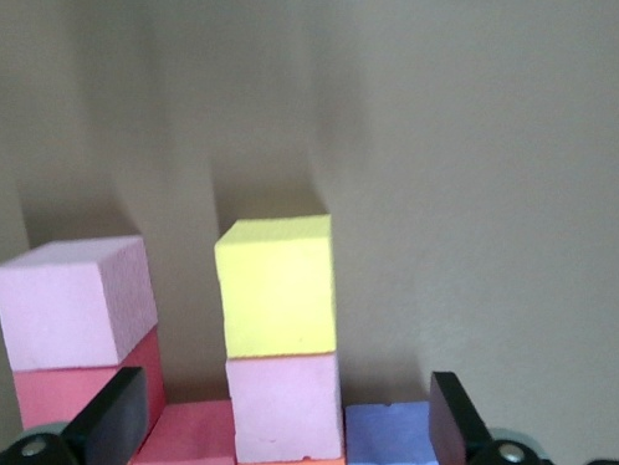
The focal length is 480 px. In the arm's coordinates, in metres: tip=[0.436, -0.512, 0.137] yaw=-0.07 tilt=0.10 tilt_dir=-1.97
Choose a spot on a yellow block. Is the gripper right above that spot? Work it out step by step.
Yellow block: pixel (276, 285)
Going straight down, the gripper lands at: (304, 305)
Offset right in the picture ~ -0.015 m
Offset up in the picture ~ 0.011 m
Picture right, in the arm's axes = (cos(yaw), sin(yaw)) = (cos(-0.07), sin(-0.07)) = (0.998, -0.070)
Picture up, in the arm's axes = (-sin(yaw), cos(yaw)) = (0.070, 0.998)
Move = offset right * picture right + offset up * picture up = -0.015 * (0.998, -0.070) + 0.011 * (0.070, 0.998) = (-0.014, 0.012) m
Goal = tip + move = (0.436, -0.512) + (-0.014, 0.012) = (0.422, -0.500) m
Length of the move = sqrt((-0.014)**2 + 0.012**2) = 0.018 m
Lined up (within 0.02 m)? 0.018 < 0.02, so yes
